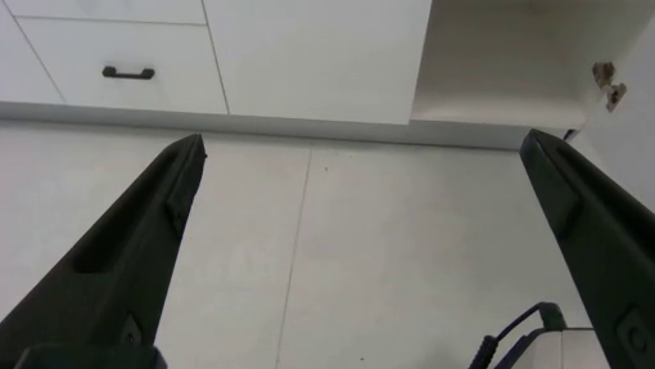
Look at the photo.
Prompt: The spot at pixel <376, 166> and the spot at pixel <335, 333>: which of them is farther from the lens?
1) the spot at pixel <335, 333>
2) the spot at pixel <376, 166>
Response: 2) the spot at pixel <376, 166>

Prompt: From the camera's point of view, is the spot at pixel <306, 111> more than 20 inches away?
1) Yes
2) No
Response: 1) Yes

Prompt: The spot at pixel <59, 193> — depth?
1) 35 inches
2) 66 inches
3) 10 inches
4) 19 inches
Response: 1) 35 inches

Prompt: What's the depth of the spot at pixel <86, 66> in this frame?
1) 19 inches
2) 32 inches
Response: 2) 32 inches

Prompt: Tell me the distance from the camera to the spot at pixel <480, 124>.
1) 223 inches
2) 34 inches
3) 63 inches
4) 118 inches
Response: 2) 34 inches

